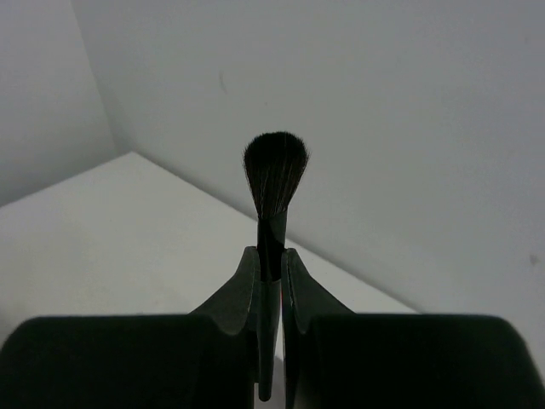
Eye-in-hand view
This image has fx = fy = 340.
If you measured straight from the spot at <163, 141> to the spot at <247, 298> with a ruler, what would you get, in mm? That's roughly 589 mm.
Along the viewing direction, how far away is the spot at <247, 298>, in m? About 0.091 m from the camera.
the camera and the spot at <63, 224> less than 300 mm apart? nope
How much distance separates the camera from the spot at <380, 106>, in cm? Close to 31.9 cm.
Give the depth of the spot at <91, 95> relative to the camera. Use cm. Estimated at 67.9 cm.
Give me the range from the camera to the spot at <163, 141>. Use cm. It's about 62.2 cm away.
